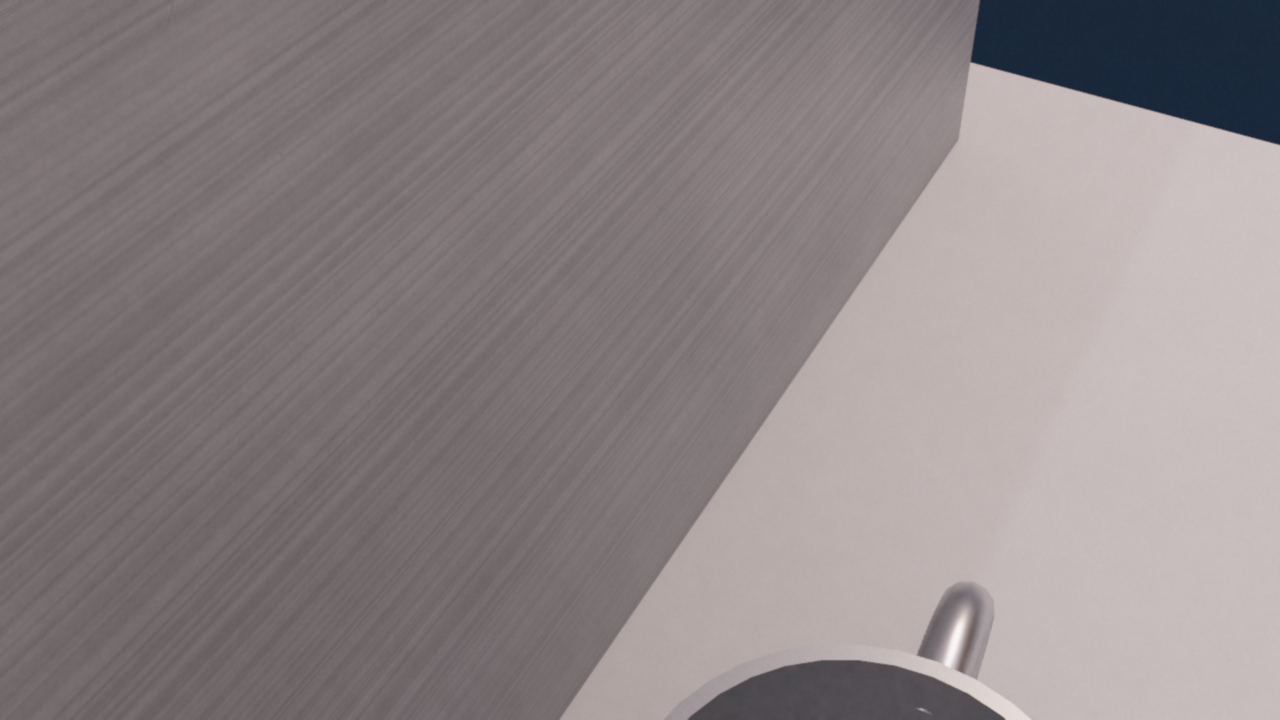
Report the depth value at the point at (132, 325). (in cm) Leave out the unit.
13.4
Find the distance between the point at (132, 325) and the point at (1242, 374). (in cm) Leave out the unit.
31.6
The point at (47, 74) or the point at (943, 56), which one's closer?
point at (47, 74)
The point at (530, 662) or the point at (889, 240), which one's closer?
point at (530, 662)
